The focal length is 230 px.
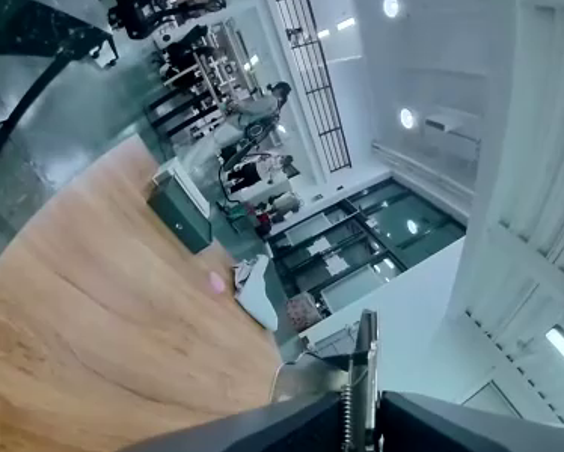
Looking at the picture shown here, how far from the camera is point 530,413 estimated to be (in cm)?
106.1

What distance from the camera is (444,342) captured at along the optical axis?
7.808 ft

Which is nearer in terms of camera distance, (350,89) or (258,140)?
(258,140)

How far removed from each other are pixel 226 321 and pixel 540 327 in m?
2.804

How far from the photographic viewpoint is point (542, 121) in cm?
83.9

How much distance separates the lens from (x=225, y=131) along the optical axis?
2559 mm

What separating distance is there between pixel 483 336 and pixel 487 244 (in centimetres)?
173.1

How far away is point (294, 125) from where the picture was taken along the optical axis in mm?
5856

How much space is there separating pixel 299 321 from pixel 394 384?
1880 mm

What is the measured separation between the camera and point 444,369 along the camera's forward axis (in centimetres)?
213.0

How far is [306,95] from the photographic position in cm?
547.2

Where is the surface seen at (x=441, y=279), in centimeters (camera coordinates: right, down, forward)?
(260.7, 81.1, 308.3)

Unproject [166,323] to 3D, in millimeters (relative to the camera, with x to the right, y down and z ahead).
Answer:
(-269, 201, 487)

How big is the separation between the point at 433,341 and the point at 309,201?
4.551 m

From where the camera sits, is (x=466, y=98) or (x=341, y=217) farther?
(x=341, y=217)

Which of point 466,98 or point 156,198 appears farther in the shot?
point 466,98

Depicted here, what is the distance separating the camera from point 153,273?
555 millimetres

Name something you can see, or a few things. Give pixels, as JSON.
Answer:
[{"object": "plate", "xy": [362, 365]}]
